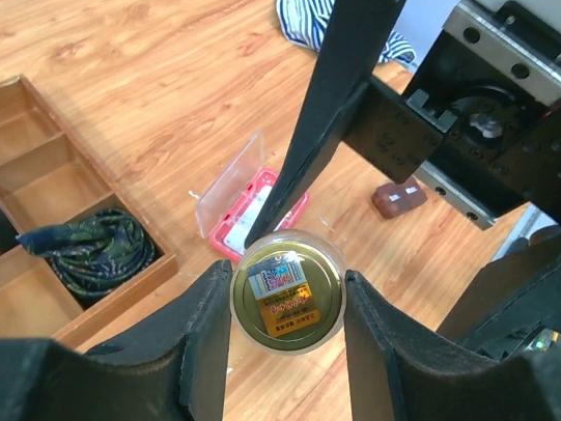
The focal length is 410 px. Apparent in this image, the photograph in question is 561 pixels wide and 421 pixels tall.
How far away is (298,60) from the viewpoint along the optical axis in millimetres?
577

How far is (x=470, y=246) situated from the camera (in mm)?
486

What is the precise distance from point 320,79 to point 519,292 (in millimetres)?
110

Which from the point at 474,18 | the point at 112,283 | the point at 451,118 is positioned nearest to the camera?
the point at 474,18

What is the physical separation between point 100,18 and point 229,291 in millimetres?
562

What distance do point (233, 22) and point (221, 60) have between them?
0.261ft

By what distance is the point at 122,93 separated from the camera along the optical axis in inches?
19.66

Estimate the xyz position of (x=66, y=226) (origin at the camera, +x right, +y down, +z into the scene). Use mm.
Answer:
(-171, 13, 328)

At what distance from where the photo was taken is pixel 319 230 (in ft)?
1.507

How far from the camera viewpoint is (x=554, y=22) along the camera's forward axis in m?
0.122

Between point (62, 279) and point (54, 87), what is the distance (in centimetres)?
26.0

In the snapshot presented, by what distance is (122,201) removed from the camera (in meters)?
0.384

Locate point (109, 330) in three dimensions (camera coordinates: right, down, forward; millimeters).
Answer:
(-158, 111, 375)

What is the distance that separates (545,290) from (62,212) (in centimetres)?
42.0

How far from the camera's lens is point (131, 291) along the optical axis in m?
0.357

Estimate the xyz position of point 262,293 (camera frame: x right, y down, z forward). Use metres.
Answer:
(-0.006, 0.027, 0.131)

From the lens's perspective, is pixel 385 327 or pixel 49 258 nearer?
pixel 385 327

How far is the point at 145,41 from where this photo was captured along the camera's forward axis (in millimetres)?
544

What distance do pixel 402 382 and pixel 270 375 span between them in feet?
1.135

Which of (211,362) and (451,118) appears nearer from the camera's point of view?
(211,362)

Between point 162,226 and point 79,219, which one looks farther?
point 162,226

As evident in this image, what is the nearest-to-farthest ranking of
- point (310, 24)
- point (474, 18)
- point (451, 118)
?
point (474, 18), point (451, 118), point (310, 24)

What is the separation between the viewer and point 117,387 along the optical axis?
0.046 meters
